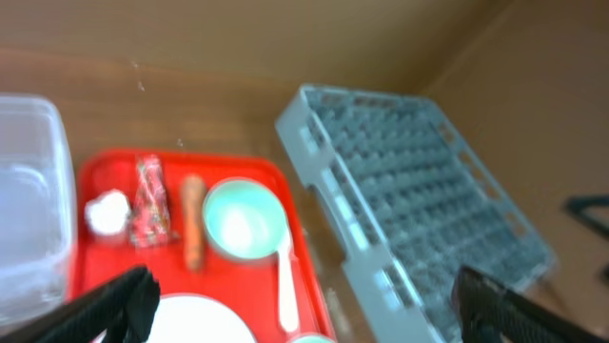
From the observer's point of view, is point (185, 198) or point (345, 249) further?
point (345, 249)

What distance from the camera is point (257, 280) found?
0.431 meters

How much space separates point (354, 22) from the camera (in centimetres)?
69.0

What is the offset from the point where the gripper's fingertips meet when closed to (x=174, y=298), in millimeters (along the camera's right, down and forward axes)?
(-148, 110, 254)

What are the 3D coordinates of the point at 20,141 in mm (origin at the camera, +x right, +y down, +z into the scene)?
(-314, -34, 337)

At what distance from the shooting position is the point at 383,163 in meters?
0.661

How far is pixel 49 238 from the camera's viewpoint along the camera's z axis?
339mm

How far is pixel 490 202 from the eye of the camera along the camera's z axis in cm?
76.9

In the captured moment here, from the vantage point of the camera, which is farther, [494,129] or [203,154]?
[494,129]

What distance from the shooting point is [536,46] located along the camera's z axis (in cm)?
79.4

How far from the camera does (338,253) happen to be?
527 mm

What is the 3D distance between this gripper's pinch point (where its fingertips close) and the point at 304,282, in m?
0.392

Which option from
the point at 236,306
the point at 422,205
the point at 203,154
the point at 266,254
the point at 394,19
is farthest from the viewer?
the point at 394,19

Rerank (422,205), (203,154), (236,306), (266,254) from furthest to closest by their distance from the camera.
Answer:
(422,205), (203,154), (266,254), (236,306)

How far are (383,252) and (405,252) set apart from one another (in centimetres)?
15.1

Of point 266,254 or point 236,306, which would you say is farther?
point 266,254

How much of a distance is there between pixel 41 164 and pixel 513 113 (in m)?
1.025

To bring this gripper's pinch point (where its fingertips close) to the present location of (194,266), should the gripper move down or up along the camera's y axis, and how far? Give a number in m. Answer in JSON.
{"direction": "down", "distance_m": 0.085}

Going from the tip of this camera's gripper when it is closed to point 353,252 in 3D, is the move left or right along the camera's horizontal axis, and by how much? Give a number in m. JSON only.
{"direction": "right", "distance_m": 0.077}

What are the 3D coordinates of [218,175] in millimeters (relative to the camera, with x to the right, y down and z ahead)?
(-140, 6, 496)

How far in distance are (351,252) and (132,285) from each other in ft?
1.435

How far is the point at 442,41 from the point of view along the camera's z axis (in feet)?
2.919

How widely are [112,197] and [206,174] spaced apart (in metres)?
0.144

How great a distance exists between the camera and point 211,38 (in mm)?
576

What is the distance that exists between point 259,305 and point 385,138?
0.464 m

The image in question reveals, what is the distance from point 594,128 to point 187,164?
0.907 metres

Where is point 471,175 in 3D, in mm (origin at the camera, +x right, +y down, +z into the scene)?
(430, 9, 795)
